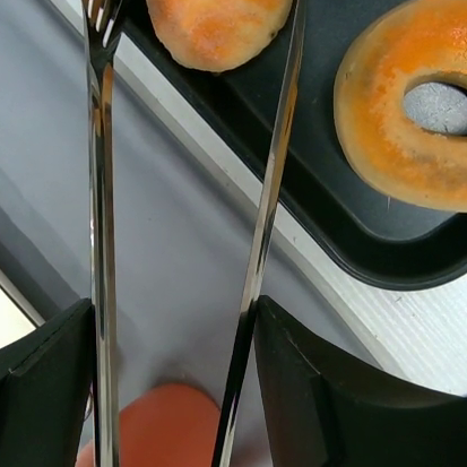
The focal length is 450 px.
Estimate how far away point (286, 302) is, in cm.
23.4
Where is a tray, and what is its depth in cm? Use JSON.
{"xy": [398, 245], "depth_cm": 21.4}
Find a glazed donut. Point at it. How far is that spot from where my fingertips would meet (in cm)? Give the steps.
Where the fingertips would meet: pixel (175, 306), depth ~ 14.9 cm
Glazed donut: pixel (215, 22), depth ~ 18.2 cm
Ahead = object depth - fingertip depth = 18.2 - 14.9 = 3.3 cm
Right of the fingertips ~ 1.5 cm
Down from the fingertips ~ -11.2 cm
Straight-line distance = sqrt(ahead**2 + right**2 + down**2) = sqrt(3.3**2 + 1.5**2 + (-11.2)**2) = 11.8 cm
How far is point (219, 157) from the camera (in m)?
0.232
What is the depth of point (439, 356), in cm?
22.4
